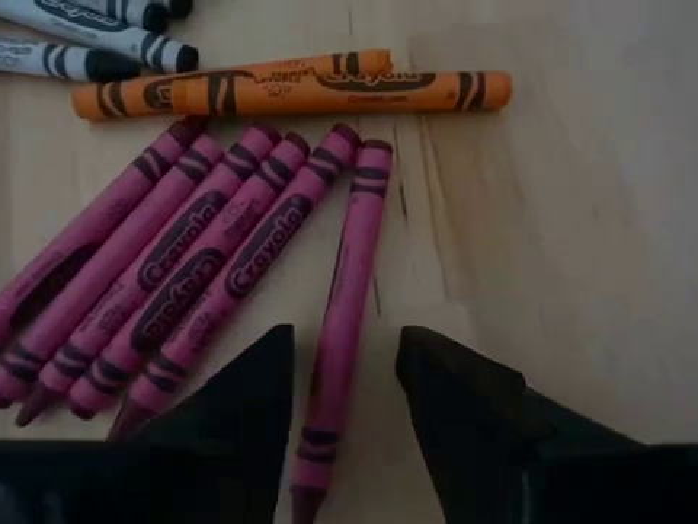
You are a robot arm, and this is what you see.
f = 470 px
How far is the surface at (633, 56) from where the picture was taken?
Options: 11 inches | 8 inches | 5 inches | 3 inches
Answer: 5 inches
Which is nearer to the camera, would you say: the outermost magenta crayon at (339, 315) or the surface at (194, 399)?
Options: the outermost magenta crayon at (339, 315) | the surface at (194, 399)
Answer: the surface at (194, 399)
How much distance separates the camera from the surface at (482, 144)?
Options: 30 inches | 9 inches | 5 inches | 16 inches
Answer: 5 inches
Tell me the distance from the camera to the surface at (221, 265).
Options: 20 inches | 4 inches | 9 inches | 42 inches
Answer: 4 inches
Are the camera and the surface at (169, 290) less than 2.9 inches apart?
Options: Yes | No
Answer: No
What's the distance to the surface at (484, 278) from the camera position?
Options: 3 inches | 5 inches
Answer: 5 inches
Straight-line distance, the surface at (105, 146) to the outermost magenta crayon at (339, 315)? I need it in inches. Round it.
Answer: 3 inches
